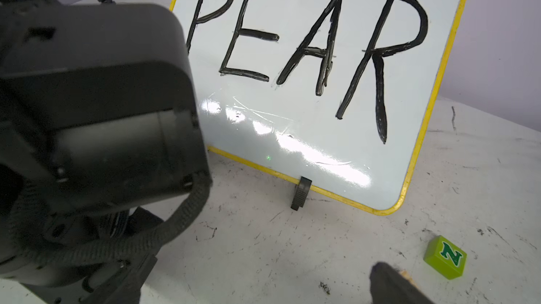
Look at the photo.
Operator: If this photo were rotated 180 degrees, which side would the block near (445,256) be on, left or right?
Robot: left
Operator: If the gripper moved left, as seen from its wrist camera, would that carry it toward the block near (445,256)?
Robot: no
